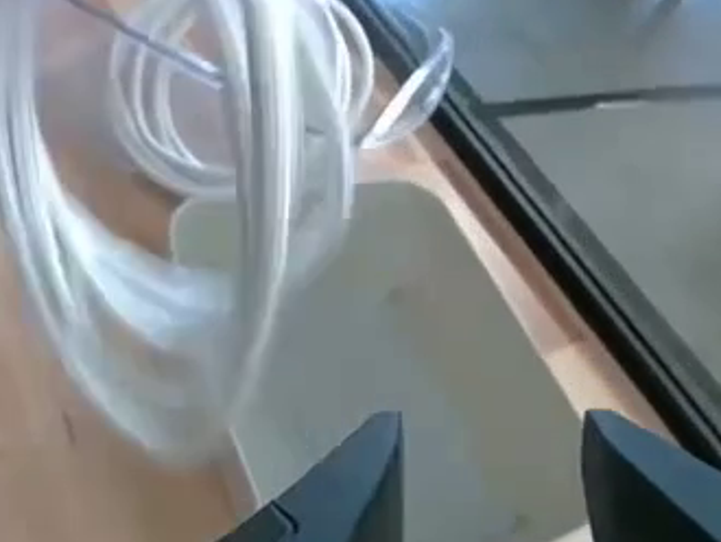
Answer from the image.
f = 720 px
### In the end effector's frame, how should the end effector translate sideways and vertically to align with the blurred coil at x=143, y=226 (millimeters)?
You'd move 174 mm to the left and 28 mm down.

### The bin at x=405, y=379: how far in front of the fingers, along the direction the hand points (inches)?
It's 10.0 in.

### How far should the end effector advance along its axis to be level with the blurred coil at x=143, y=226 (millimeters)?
About 288 mm, forward only.

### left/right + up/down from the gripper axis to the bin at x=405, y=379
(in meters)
To center the bin at x=405, y=379 on the tool axis, the gripper moves 0.030 m to the left and 0.103 m down.

